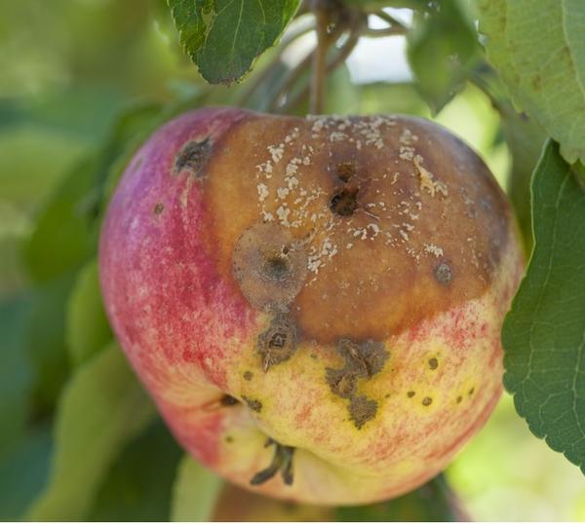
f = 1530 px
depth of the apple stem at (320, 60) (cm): 29
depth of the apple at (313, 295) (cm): 25
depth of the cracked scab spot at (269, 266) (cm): 25
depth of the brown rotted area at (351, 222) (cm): 25
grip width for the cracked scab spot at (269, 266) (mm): 12
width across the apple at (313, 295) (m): 0.07
